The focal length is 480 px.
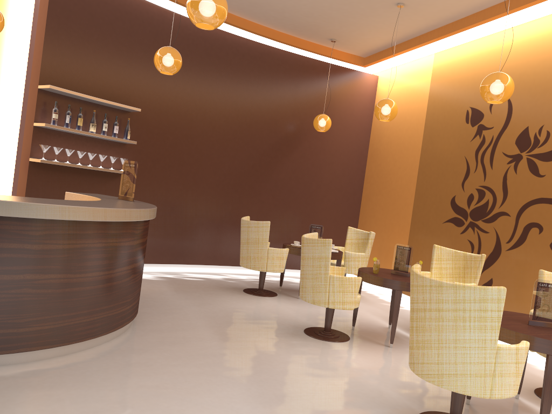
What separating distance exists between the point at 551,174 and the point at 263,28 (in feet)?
15.4

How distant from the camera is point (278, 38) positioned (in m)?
7.75

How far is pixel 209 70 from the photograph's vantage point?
7.39 meters

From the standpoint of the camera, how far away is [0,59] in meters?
5.99

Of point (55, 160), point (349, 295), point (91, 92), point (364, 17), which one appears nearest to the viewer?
point (349, 295)

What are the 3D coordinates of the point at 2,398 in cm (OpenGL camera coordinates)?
(-156, -109, -273)

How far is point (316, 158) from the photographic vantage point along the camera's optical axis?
8.47 metres

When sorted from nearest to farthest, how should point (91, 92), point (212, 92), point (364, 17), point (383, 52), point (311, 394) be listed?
point (311, 394), point (91, 92), point (364, 17), point (212, 92), point (383, 52)

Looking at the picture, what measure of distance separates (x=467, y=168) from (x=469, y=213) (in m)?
0.63

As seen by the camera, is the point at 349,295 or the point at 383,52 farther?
the point at 383,52

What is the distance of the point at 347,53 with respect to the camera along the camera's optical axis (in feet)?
27.5

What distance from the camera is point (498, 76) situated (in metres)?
4.38

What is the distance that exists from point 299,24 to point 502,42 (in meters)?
2.89

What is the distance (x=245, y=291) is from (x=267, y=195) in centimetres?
212

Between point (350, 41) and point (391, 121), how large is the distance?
1.53 meters

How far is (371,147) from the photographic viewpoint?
880 centimetres

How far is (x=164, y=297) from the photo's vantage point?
5.58 meters

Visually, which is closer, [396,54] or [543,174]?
[543,174]

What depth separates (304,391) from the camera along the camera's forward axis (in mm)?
3416

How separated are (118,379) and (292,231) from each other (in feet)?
17.8

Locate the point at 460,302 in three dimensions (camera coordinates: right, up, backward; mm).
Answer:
(1068, -551, -2766)

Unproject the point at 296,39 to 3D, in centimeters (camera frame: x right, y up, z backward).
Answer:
(33, 277, -791)
